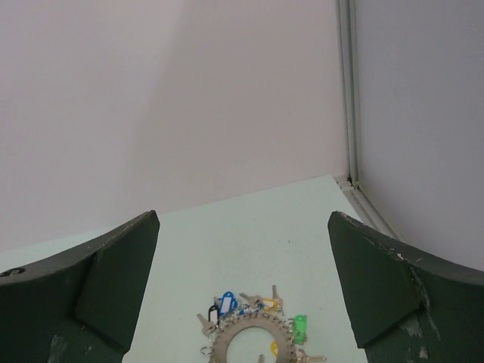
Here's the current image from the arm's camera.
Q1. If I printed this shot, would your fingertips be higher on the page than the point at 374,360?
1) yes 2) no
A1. 1

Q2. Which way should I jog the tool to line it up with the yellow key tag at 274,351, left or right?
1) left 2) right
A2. 2

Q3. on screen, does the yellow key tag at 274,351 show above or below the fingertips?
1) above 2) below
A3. 2

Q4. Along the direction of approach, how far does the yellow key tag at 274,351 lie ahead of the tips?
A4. 6 mm.

